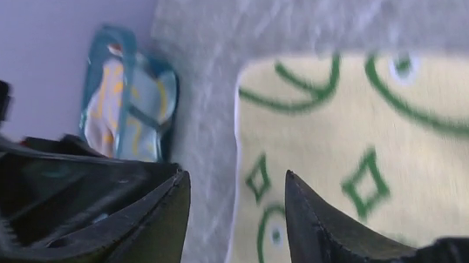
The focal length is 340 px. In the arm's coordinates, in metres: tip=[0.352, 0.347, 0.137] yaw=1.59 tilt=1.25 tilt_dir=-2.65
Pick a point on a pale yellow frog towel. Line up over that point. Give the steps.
Pale yellow frog towel: at (407, 140)
Spot straight below the gripper: (389, 182)
Error right in the image ≈ 0.010 m
Error up in the image ≈ 0.026 m
Image right, in the arm's axes = (cos(yaw), sin(yaw)) = (cos(1.59), sin(1.59)) = (-0.019, 1.000)
Image up, in the arm's axes = (-sin(yaw), cos(yaw)) = (-1.000, -0.019)
Move = error right × image right + error up × image up = 0.010 × (-0.019, 1.000) + 0.026 × (-1.000, -0.019) = (-0.026, 0.010) m
Target = tip + move = (0.352, 0.347) + (-0.026, 0.010) = (0.326, 0.357) m
Distance to move = √((-0.026)² + 0.010²) = 0.028 m
Already lined up (within 0.02 m)? 0.028 ≥ 0.02, so no
